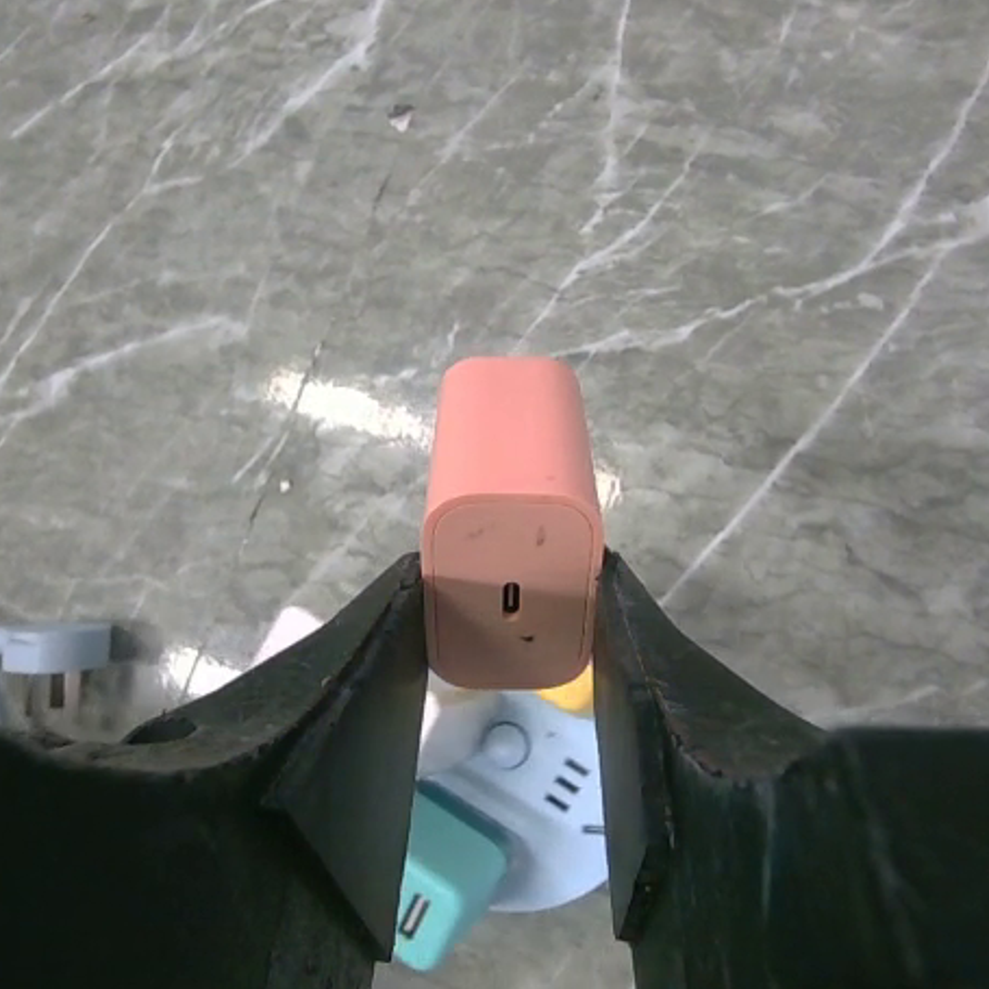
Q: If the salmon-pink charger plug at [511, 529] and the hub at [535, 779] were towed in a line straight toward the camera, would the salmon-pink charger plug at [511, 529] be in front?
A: yes
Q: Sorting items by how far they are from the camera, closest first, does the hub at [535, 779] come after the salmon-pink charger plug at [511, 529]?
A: yes
